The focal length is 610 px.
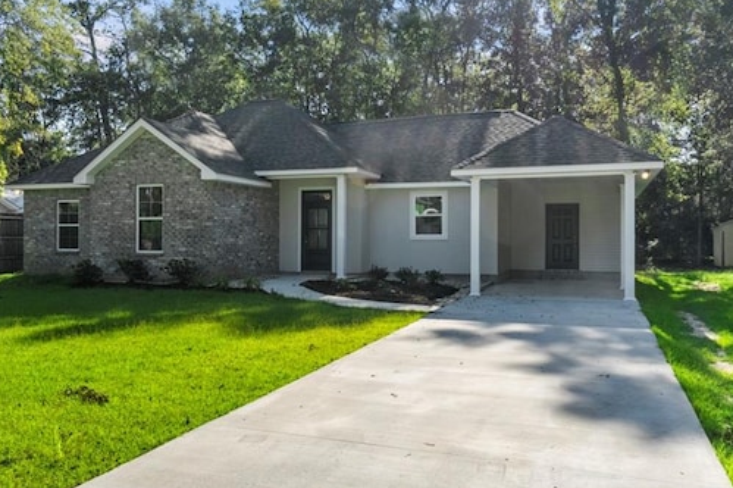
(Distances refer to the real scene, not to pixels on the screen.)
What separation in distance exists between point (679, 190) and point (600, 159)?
71.6 ft

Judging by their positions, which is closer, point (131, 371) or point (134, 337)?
point (131, 371)

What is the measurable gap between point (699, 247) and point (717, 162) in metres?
4.30

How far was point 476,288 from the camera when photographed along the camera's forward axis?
12.9m

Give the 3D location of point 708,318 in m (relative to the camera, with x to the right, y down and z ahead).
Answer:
(5.90, 1.27, 10.64)

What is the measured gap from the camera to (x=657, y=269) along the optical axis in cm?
2443

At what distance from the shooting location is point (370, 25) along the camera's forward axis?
28.9 metres

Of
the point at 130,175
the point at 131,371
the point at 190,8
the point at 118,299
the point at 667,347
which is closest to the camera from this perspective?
the point at 131,371

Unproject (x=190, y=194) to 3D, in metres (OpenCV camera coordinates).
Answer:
(-4.29, -1.20, 14.62)

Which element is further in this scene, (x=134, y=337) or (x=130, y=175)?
(x=130, y=175)

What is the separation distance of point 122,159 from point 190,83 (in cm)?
1651

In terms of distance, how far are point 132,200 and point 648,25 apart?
2196 centimetres

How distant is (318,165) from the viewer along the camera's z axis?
1538 centimetres

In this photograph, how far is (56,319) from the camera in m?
9.63

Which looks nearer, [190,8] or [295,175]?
[295,175]

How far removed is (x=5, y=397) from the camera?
524cm

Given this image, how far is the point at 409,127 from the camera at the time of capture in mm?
18874

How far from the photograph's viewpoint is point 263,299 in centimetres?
1213

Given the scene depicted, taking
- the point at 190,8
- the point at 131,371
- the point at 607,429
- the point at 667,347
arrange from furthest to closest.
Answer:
the point at 190,8
the point at 667,347
the point at 131,371
the point at 607,429

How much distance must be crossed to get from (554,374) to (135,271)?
11.3m

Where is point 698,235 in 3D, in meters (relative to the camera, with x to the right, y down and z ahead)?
(15.63, -0.40, 28.97)

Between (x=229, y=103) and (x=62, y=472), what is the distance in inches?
1160

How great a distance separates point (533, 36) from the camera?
28837mm
